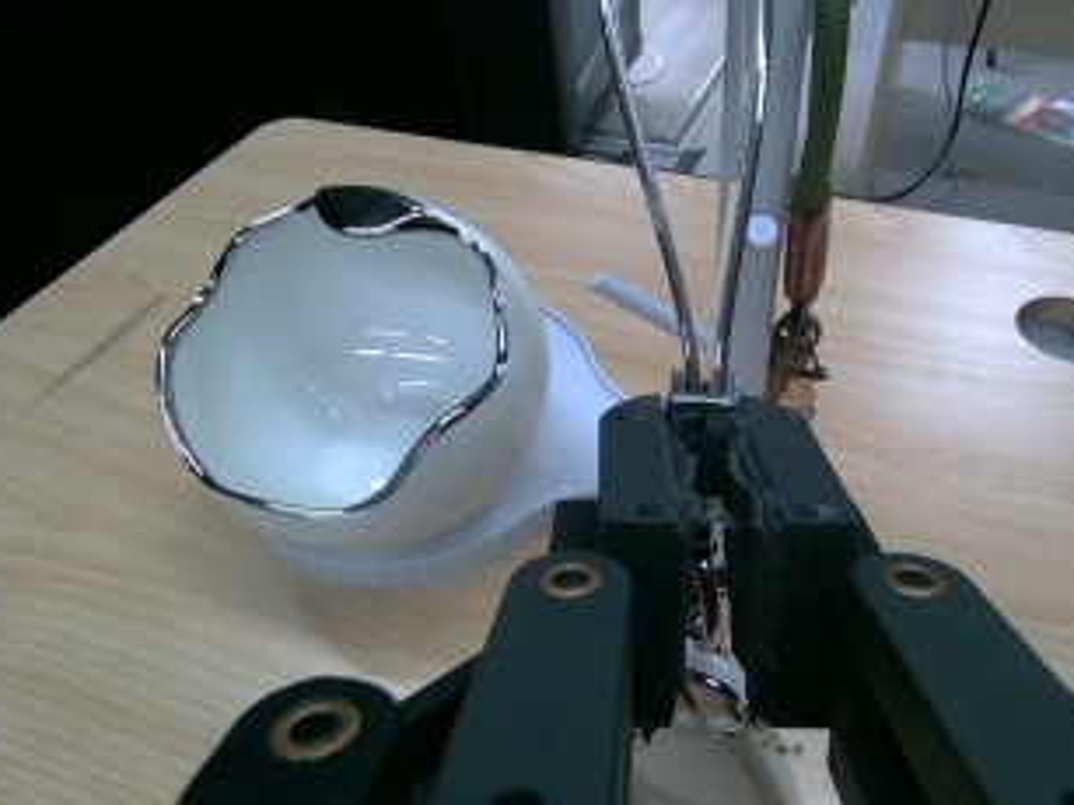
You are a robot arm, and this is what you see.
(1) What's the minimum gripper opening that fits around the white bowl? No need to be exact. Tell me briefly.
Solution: Around 133 mm across.
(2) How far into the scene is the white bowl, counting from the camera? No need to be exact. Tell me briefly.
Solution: Depth: 314 mm.
